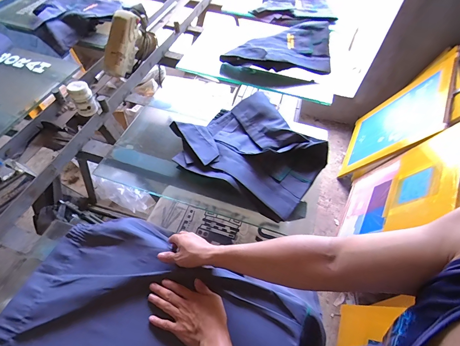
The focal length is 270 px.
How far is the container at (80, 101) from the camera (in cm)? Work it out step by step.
Edges: (73, 81), (91, 116)
True size ~ 12.4 cm
Size in the image = sqrt((91 - 73)**2 + (116 - 81)**2) = 39 px
Depth = focal length * true size / size in the image = 270 * 12.4 / 39 = 85.8 cm
